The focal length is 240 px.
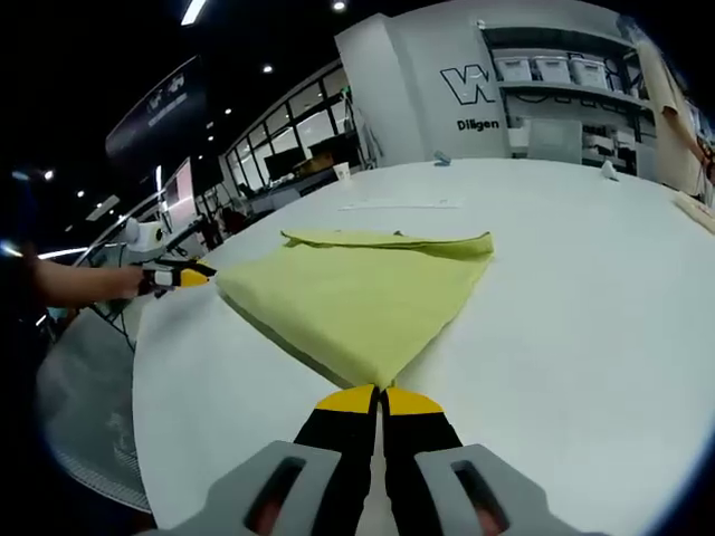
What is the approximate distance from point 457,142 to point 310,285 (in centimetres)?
265.8

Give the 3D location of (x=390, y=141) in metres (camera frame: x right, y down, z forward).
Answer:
(0.226, -1.584, 2.353)

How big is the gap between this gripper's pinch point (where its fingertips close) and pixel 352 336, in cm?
4.6

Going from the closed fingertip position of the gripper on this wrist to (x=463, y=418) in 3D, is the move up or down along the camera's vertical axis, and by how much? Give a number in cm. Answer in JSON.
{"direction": "down", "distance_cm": 2.3}

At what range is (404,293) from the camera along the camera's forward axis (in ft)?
0.682

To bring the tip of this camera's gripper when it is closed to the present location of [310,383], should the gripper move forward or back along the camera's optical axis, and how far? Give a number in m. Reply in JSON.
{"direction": "forward", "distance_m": 0.031}

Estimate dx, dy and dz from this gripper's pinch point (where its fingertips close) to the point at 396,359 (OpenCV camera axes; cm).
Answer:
(0.5, -0.6, 1.3)

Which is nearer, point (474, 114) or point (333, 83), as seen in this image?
point (474, 114)

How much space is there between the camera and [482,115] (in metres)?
1.816

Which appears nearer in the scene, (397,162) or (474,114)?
(474,114)

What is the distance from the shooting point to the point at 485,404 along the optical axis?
111 mm

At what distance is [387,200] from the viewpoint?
1.695 feet

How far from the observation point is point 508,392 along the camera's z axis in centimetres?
11.2

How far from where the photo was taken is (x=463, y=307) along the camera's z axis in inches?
7.22

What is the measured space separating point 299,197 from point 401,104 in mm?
1497

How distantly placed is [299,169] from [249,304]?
97.75 inches

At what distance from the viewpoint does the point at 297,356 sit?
0.609 feet

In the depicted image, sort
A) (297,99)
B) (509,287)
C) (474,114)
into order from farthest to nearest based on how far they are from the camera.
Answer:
1. (297,99)
2. (474,114)
3. (509,287)

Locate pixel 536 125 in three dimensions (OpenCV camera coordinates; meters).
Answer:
(1.212, -1.130, 1.120)

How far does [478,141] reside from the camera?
2022 mm

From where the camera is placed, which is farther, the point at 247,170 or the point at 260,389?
the point at 247,170

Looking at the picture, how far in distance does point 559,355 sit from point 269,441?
202 millimetres

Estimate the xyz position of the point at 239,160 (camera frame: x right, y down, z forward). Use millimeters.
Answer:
(-3621, -3324, 5190)

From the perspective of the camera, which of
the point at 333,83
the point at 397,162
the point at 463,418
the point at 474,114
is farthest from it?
the point at 333,83

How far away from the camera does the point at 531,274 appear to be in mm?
189

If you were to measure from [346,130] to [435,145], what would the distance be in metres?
1.052

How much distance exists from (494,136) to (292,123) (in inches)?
148.54
